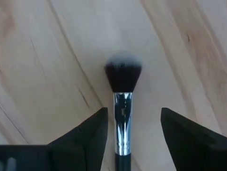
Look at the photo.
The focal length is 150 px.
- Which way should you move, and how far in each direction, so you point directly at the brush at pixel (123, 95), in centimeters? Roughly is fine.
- 1 centimeter left; 1 centimeter up
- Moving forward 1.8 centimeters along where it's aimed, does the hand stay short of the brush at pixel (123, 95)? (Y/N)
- N
